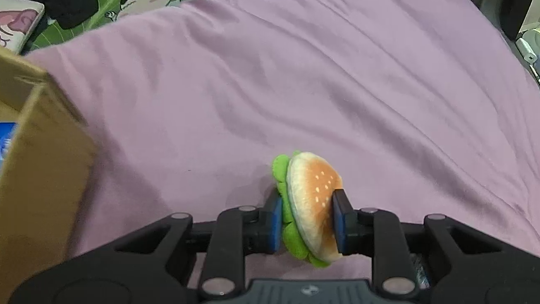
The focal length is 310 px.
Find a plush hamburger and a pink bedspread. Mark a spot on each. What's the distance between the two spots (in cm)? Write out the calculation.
Plush hamburger: pixel (306, 178), depth: about 13.9 cm
Pink bedspread: pixel (389, 77), depth: about 26.2 cm
Difference across the image: about 9.6 cm
Depth difference = 26.2 - 13.9 = 12.3 cm
Total distance = sqrt(difference across the image^2 + depth difference^2) = sqrt(9.6^2 + 12.3^2) = 15.6 cm
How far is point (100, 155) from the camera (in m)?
0.166
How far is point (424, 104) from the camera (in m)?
0.261
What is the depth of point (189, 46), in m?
0.216
